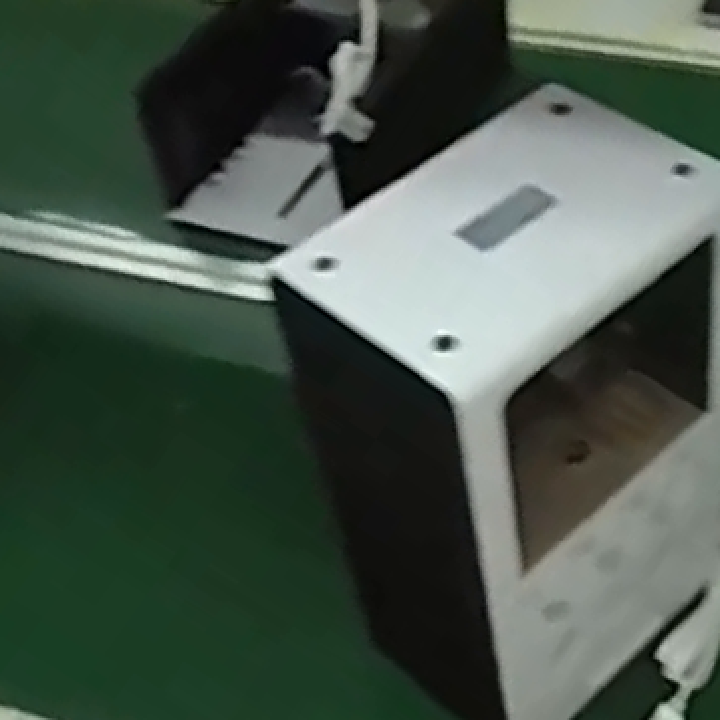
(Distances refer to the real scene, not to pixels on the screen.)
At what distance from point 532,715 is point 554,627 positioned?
72mm

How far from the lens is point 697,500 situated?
0.760m

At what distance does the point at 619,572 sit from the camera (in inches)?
28.63

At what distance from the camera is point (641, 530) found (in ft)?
2.354

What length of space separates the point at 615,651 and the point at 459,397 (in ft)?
1.019

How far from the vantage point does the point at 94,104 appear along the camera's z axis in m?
1.538

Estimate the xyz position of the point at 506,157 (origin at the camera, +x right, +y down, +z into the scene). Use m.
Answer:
(0.076, -0.104, 0.644)

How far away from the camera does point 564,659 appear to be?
726mm

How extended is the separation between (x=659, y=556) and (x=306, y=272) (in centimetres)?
30.1

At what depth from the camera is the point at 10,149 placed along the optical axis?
4.996 feet

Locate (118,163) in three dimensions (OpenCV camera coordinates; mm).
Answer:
(-278, -230, 1539)

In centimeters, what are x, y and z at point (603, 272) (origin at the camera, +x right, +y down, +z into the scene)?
(11.6, -4.1, 58.4)

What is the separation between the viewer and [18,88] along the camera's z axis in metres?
1.526

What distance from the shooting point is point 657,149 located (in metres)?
0.633

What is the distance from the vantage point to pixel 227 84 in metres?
1.240
